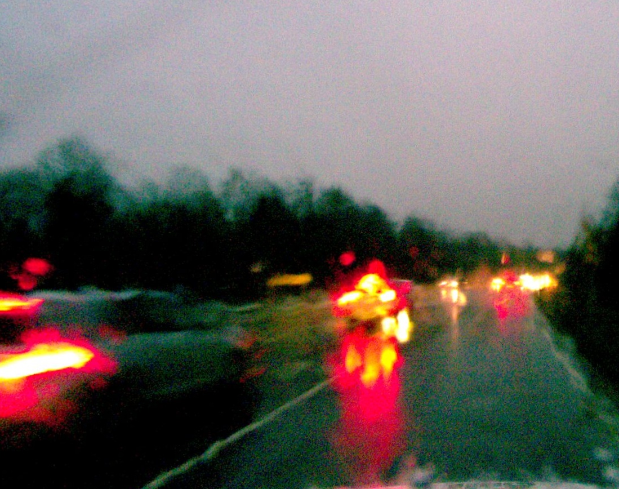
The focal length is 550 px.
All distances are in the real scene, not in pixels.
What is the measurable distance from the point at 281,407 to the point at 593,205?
580 inches

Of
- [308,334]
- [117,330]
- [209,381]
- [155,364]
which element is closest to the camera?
[117,330]

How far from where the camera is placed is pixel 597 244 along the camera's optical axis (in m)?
16.2

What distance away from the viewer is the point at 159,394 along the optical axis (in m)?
6.44

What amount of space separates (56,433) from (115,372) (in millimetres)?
747

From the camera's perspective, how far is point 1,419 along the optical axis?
4.99 meters

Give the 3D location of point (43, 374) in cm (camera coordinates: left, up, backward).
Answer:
(199, -103, -516)

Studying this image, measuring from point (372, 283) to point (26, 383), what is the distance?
44.7ft

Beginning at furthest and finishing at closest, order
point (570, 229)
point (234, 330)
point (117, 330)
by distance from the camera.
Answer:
point (570, 229), point (234, 330), point (117, 330)

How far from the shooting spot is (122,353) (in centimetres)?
587

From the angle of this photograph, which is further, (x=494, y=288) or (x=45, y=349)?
(x=494, y=288)

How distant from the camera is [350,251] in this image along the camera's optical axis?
201ft

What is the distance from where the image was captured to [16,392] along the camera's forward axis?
16.4 ft

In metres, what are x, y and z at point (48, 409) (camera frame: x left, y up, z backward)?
(1.93, -1.30, -5.09)

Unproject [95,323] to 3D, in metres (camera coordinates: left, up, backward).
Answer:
(1.82, -0.72, -5.80)

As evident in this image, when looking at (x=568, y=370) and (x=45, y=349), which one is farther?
(x=568, y=370)

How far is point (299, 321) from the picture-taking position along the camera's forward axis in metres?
34.6

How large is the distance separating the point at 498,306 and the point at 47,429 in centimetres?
3768

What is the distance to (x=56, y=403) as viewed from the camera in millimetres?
5160

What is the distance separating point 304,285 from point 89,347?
29.1m

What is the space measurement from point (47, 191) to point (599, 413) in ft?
179

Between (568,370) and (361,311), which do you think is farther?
(361,311)

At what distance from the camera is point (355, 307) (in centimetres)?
1811
